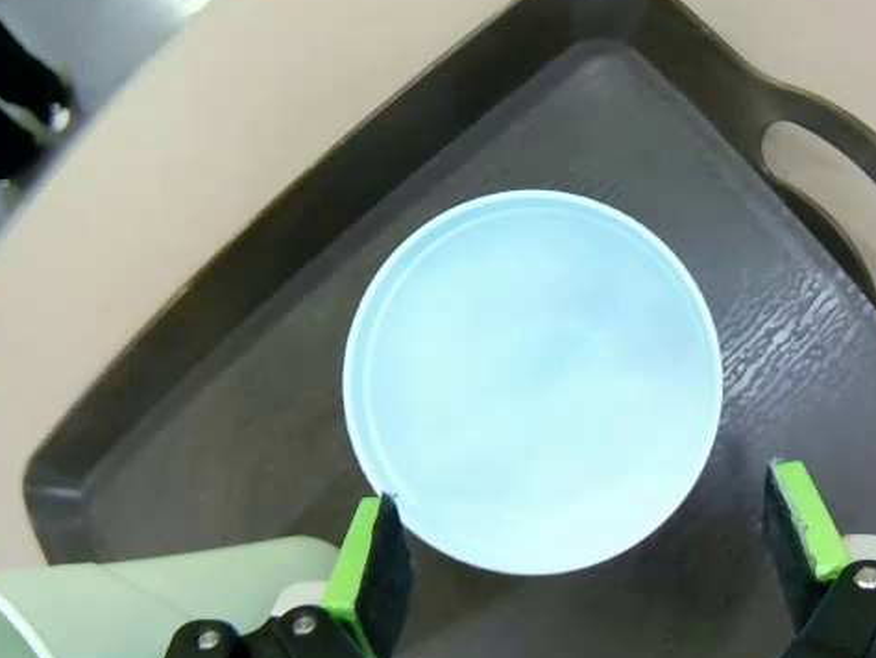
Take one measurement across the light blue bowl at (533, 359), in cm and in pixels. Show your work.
True span ≈ 11.5 cm
Edges: (398, 248), (667, 517)
Apparent span = √((667 − 398)² + (517 − 248)²) = 380 px
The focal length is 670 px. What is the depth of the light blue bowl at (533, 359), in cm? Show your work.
Depth = focal length × true span ÷ apparent span = 670 × 11.5 ÷ 380 = 20.3 cm
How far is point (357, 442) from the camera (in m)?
0.202
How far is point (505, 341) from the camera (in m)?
0.202
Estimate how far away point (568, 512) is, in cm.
18.7
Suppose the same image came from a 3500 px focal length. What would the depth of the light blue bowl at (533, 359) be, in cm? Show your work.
Depth = focal length × true span ÷ apparent span = 3500 × 11.5 ÷ 380 = 105.9 cm
